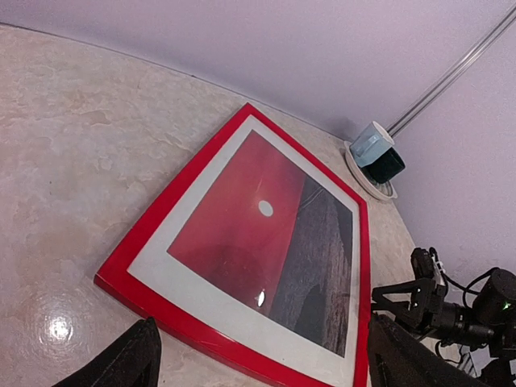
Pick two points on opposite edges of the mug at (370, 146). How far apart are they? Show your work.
True size ≈ 7.4 cm
Edges: (359, 135), (380, 156)
Size in the image = sqrt((380 - 359)^2 + (156 - 135)^2) = 30 px
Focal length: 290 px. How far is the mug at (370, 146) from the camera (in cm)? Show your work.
Distance from the camera = focal length * true size / size in the image = 290 * 7.4 / 30 = 71.5 cm
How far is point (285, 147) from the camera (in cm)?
53.2
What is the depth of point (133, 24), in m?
0.419
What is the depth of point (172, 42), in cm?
47.5
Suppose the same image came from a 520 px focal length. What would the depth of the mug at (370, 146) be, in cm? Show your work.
Distance from the camera = focal length * true size / size in the image = 520 * 7.4 / 30 = 128.3 cm
